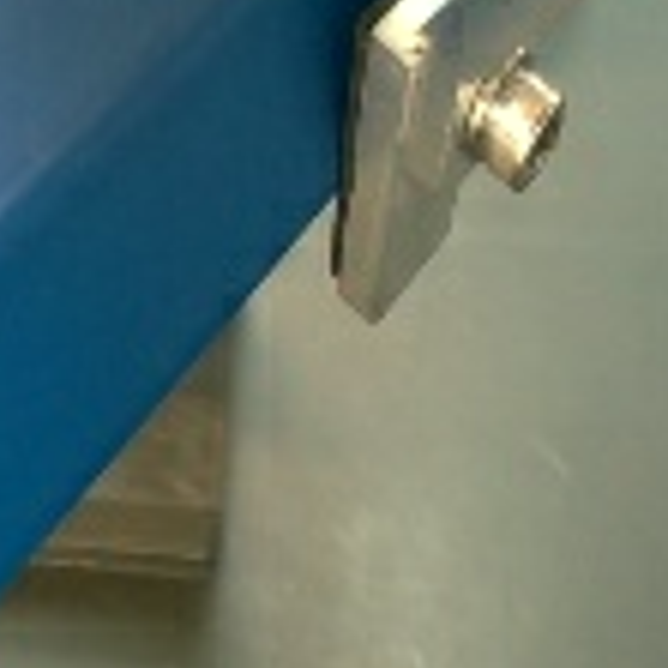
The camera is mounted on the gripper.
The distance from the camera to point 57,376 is 95 millimeters.
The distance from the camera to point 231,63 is 101 millimeters.
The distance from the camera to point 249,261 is 117 millimeters.
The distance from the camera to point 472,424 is 347 millimeters.
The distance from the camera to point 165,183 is 99 millimeters.
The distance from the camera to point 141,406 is 109 millimeters.
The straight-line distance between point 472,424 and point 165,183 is 259 millimeters.
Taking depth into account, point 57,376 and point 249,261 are 30 millimeters apart.
